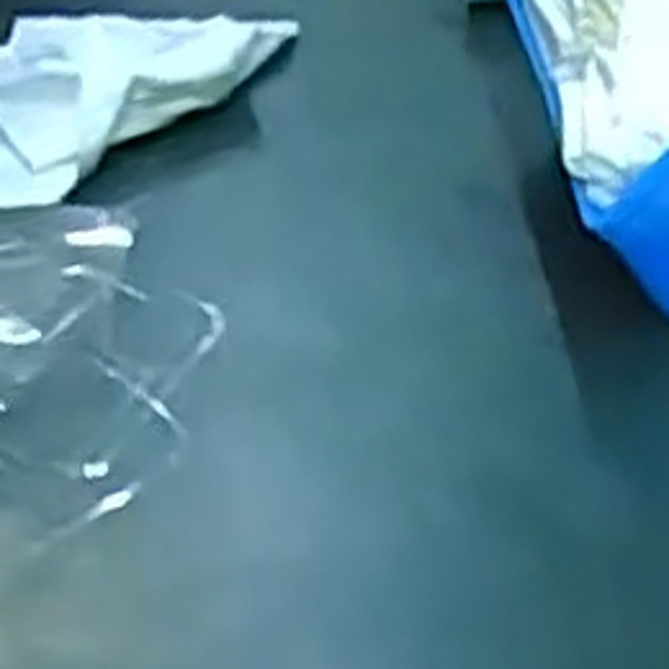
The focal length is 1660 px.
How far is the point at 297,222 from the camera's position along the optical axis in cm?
48.4

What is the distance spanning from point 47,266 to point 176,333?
0.045 meters

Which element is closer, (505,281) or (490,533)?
(490,533)

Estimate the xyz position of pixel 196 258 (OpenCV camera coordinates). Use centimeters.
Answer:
(-3.8, -2.1, 46.4)

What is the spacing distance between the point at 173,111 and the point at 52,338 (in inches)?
3.88

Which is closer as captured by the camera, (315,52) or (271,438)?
(271,438)

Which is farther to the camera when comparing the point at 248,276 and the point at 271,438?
the point at 248,276

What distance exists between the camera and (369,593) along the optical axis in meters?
0.395

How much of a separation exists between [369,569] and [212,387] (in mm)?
66

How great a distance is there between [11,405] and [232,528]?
0.229 feet

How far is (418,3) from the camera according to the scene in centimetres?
56.0

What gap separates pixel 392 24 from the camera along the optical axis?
1.819 ft

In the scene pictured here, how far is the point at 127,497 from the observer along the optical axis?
0.405m

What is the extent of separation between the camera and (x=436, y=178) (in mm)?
493

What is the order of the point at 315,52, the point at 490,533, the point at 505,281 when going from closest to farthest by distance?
the point at 490,533
the point at 505,281
the point at 315,52

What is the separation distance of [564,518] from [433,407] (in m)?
0.046

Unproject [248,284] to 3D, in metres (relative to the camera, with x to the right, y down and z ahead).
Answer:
(-0.024, -0.014, 0.465)

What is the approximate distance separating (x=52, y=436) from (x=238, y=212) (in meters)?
0.102

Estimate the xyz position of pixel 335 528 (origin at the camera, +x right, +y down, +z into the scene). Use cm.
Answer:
(0.0, 4.8, 40.6)

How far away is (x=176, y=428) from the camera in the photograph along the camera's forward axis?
1.369 feet

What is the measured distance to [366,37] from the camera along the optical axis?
551mm

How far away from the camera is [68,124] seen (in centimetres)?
49.1

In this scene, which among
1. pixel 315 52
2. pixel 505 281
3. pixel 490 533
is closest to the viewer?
pixel 490 533
